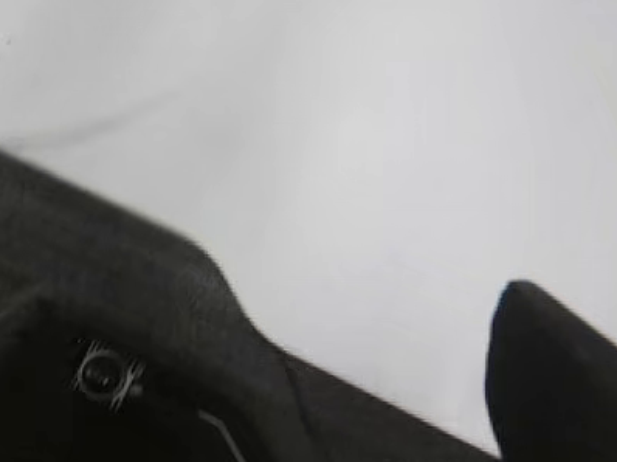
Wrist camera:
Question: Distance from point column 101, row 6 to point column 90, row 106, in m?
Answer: The distance is about 0.053 metres.

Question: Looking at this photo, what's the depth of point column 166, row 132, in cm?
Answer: Its depth is about 35.0 centimetres.

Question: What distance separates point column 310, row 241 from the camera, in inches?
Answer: 13.1 inches, roughly.

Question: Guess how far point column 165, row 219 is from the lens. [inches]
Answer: 13.4 inches.

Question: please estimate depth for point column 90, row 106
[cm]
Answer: Its depth is about 35.7 centimetres.

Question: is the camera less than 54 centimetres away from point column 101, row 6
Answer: Yes.

